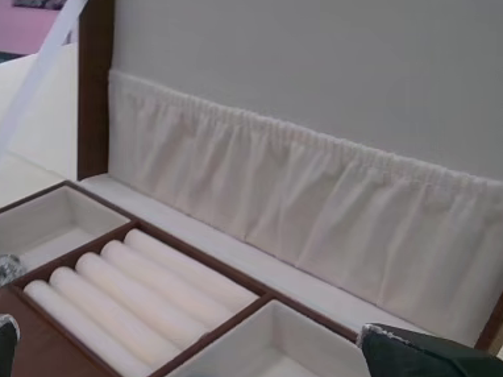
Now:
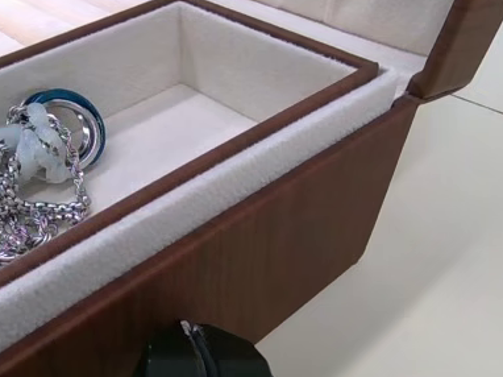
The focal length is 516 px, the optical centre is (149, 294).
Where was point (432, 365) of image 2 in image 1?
out of view
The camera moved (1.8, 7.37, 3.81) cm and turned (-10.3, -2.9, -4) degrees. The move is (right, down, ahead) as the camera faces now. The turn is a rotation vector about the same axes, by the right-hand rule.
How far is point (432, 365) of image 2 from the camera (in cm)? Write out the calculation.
In image 1: out of view, so can't triangulate
Estimated depth ~ 12.7 cm
